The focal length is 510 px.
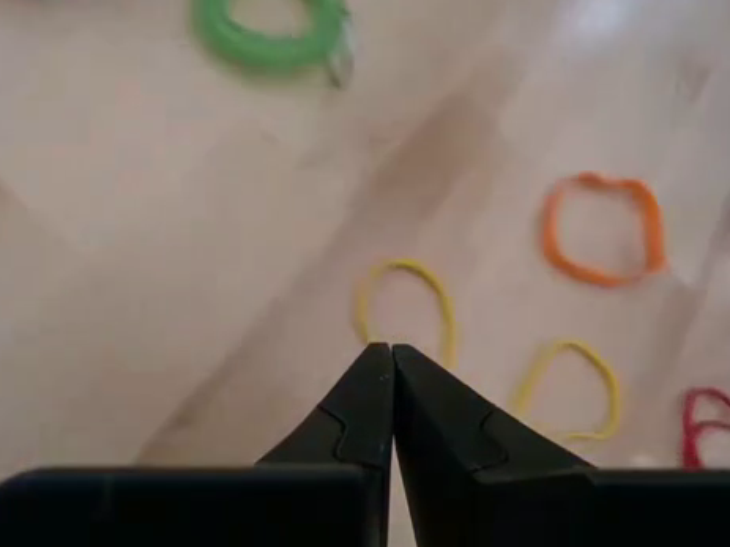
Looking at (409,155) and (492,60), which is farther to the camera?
(492,60)

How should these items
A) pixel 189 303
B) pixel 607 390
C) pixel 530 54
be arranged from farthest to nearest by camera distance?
pixel 530 54, pixel 607 390, pixel 189 303

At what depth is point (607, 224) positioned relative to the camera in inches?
8.42

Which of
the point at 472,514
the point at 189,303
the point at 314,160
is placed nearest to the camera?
the point at 472,514

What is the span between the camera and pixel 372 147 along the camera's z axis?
0.571 ft

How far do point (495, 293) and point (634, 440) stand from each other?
0.078 meters

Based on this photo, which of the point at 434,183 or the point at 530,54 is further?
the point at 530,54

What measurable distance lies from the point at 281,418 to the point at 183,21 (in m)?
0.123

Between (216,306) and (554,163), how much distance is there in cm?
14.7

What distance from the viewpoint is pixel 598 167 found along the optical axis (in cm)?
22.0

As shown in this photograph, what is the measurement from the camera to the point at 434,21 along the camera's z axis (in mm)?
201

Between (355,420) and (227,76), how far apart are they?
4.97 inches

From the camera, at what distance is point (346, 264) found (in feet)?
0.521

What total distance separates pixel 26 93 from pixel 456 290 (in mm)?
138

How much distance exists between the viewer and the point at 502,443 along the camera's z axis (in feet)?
0.209

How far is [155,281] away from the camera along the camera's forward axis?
0.439ft

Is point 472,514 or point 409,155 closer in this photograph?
point 472,514

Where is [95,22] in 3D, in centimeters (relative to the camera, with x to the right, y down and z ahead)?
(-7.8, -7.2, 14.4)

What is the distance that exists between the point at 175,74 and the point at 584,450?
0.183 meters

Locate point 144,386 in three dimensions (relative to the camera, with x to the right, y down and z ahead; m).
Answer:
(-0.056, 0.029, 0.127)

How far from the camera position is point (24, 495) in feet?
0.109

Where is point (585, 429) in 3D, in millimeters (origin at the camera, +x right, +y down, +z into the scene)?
(78, 56, 183)

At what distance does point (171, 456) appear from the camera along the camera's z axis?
0.411ft
